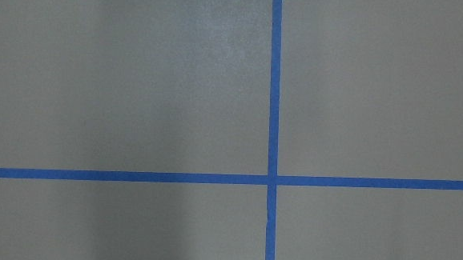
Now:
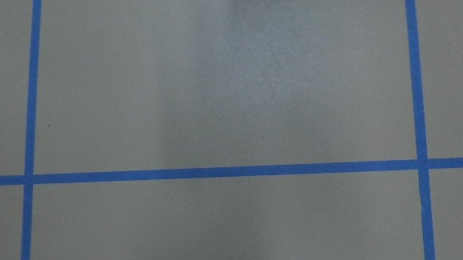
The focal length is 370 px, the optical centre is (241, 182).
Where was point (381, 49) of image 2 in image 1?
[245, 67]
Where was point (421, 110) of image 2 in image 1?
[276, 130]
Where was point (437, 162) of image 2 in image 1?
[285, 179]
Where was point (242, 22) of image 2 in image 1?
[113, 26]
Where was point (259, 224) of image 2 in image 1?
[116, 227]
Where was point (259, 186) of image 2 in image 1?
[118, 190]
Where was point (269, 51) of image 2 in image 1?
[138, 59]
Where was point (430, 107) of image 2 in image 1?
[284, 127]
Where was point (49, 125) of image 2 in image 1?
out of view
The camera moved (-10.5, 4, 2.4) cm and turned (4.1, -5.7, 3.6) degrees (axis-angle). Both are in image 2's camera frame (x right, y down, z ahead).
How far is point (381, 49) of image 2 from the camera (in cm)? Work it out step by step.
In image 1: (245, 67)
Lens distortion: small
Without the rotation = (245, 67) rotated by (-4.1, 5.7, -3.6) degrees = (275, 94)
Shift in x = 275 - 381 = -106 px
Pixels from centre = 275 - 241 = 34 px
Depth = (focal length * move right - pixels from centre * move ahead) / shift = (370 * (-10.5) - 34 * 2.4) / (-106) = (-3885 - 81.6) / (-106) = -3966.6 / (-106) = 37.4 cm
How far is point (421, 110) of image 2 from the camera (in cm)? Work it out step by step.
In image 1: (276, 130)
Lens distortion: small
Without the rotation = (276, 130) rotated by (-4.1, 5.7, -3.6) degrees = (311, 153)
Shift in x = 311 - 421 = -110 px
Pixels from centre = 311 - 241 = 70 px
Depth = (focal length * move right - pixels from centre * move ahead) / shift = (370 * (-10.5) - 70 * 2.4) / (-110) = (-3885 - 168) / (-110) = -4053 / (-110) = 36.8 cm
